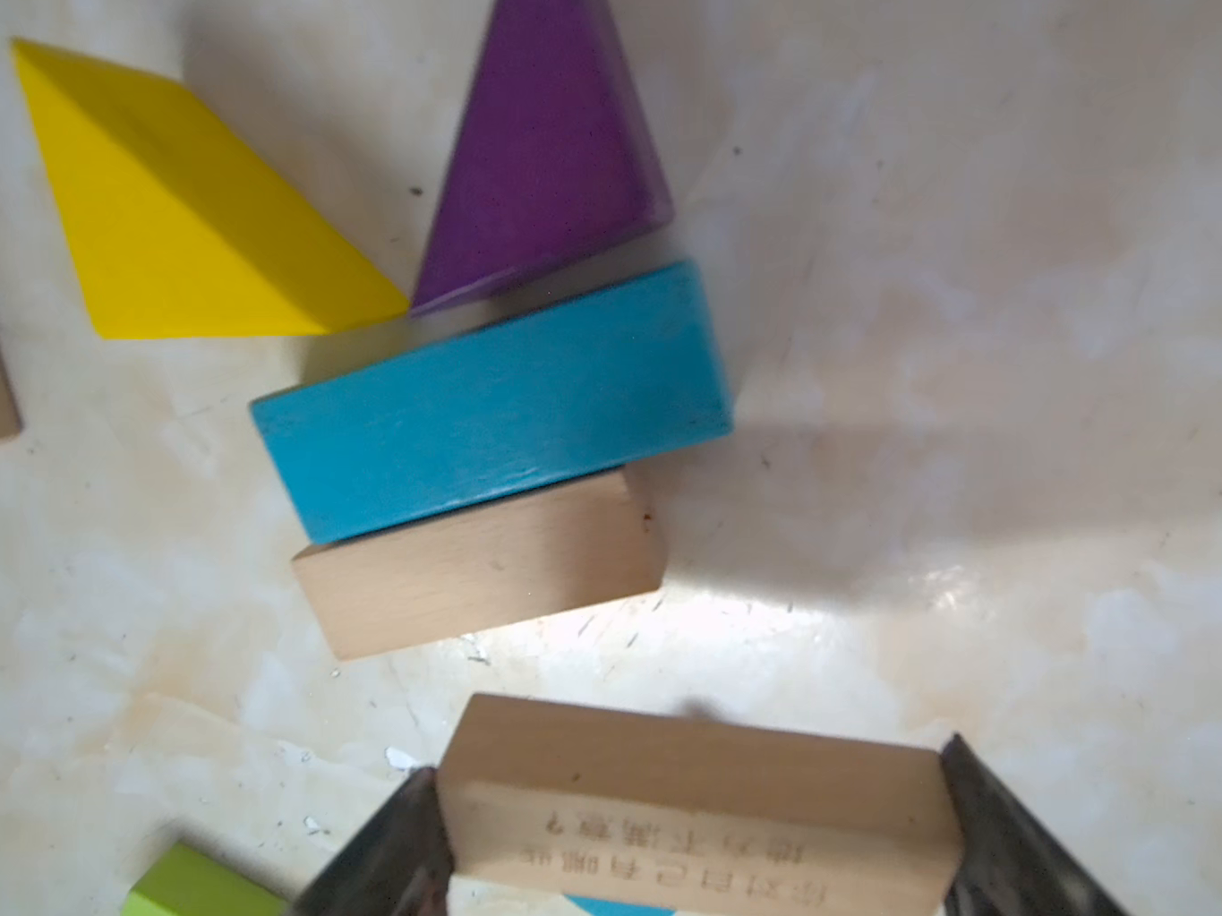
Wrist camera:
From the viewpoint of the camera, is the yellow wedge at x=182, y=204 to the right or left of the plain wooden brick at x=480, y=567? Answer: Left
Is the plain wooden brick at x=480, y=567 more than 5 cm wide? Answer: No
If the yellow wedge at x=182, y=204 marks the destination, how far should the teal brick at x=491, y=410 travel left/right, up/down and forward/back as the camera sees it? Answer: 4.2 cm left, then 2.8 cm up, then 1.8 cm back
